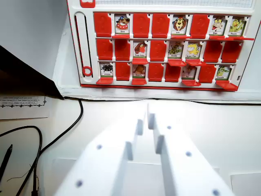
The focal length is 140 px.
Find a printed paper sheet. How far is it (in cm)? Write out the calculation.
Position in the image: (22, 106)
Edges: (24, 96), (24, 118)
Size in pixels = 118 - 96 = 22 px
Physical size: about 4.9 cm
Depth = focal length * physical size / size in pixels = 140 * 4.9 / 22 = 31.2 cm
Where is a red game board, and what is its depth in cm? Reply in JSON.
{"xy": [159, 86], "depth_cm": 28.6}
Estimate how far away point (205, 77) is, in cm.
27.4
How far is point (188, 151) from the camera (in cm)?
6.0
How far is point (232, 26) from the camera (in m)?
0.232
